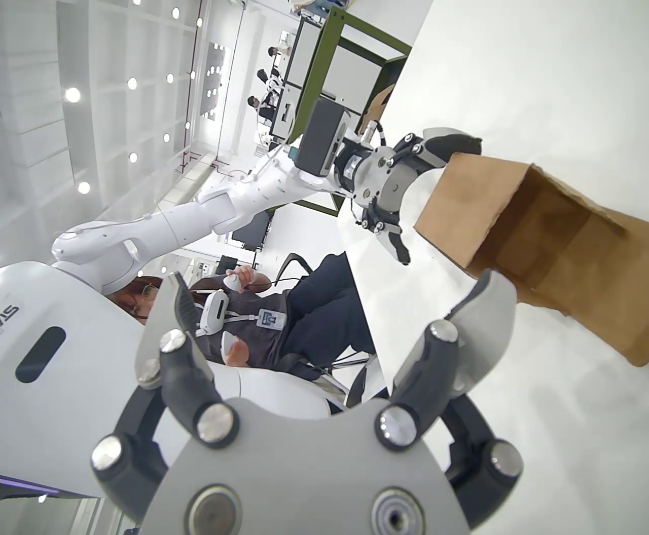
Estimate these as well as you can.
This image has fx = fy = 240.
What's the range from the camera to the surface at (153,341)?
3.2 in
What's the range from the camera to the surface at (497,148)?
10.3 in
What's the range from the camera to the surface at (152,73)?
196.2 in
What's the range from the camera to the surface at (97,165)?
173.2 in
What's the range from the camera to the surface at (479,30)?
12.4 in
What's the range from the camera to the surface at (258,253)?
228.4 in
